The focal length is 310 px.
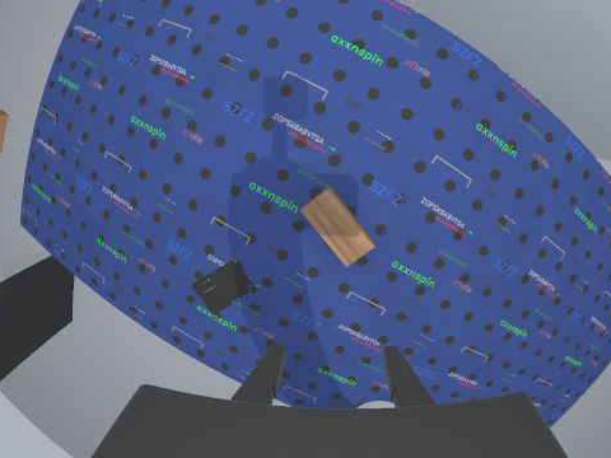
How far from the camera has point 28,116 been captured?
125.7 cm

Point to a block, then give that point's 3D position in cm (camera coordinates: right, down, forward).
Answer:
(337, 227), at (3.7, -0.2, 35.0)

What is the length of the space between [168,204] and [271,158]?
0.517ft

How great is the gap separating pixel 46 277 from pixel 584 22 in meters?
2.118

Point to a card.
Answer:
[224, 286]

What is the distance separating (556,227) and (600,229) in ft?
0.325

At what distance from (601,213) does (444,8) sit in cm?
57.1

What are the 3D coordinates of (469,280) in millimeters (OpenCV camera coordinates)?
(217, 70, 371)

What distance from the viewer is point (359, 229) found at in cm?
34.8

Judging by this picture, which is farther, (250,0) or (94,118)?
(94,118)

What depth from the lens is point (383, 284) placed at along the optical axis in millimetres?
387

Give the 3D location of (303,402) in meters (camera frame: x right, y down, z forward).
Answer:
(-0.009, 0.289, 0.463)

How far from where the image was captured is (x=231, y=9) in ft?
1.036

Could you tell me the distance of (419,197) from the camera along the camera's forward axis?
35.1cm

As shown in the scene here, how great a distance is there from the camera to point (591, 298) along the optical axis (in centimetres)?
35.1

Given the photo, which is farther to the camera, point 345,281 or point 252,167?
point 345,281

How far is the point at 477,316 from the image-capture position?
0.383m

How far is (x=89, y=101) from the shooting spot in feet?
1.212
